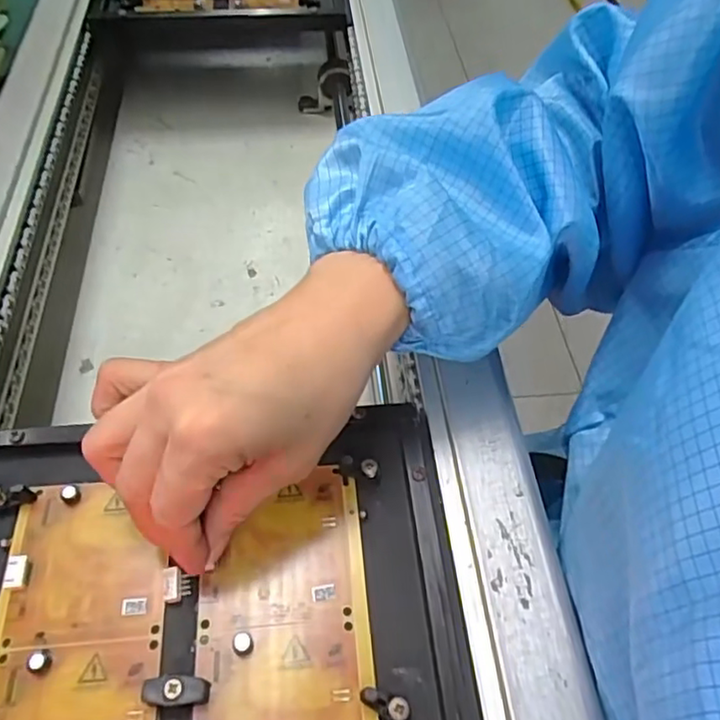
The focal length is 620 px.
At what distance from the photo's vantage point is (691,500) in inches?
7.35

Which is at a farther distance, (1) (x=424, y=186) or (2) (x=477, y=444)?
(2) (x=477, y=444)

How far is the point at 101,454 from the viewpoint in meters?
0.254

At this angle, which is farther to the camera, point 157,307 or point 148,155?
point 148,155

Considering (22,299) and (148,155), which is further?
(148,155)

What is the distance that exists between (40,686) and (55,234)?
0.303 metres

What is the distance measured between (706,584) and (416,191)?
0.172 meters

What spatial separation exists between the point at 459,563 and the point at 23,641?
0.190 meters

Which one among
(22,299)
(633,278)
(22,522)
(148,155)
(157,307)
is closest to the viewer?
(22,522)

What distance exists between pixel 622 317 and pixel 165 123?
19.67 inches

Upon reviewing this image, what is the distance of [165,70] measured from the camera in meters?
0.678

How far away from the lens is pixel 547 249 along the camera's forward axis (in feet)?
0.892

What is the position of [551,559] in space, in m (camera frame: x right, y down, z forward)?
(0.087, 0.091, 0.289)

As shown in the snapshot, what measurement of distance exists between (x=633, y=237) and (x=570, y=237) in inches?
1.65

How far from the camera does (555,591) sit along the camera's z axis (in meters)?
0.281

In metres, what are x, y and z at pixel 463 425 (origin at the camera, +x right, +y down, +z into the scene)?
(0.054, 0.034, 0.326)

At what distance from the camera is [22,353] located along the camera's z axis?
384mm

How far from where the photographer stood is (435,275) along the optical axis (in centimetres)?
25.1

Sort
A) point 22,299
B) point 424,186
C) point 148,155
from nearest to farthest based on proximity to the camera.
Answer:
point 424,186 < point 22,299 < point 148,155

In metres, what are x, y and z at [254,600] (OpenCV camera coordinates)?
(-0.046, 0.105, 0.278)

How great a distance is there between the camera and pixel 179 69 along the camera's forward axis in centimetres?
68.8

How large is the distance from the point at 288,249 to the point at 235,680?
36.0 centimetres

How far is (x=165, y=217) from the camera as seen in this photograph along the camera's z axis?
55.0 centimetres
